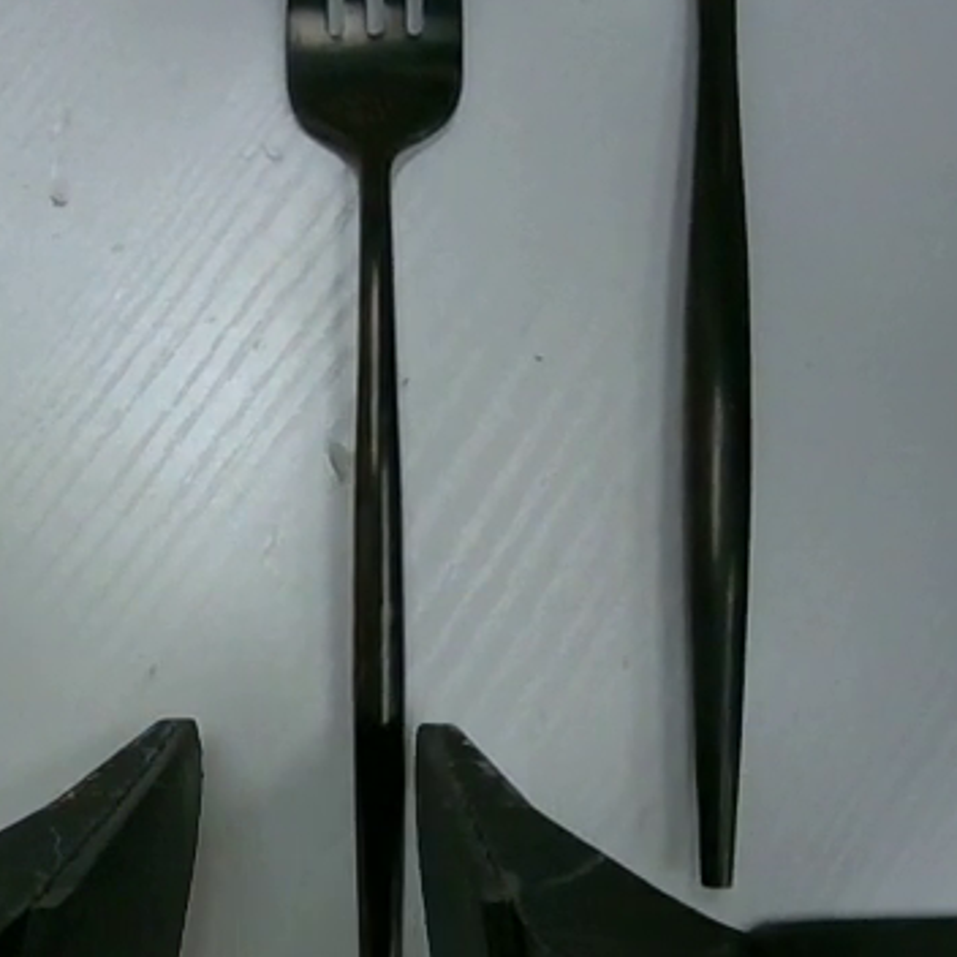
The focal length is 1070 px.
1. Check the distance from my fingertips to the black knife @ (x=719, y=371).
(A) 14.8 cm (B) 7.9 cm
B
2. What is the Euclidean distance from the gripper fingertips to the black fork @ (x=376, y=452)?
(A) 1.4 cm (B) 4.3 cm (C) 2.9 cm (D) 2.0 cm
B
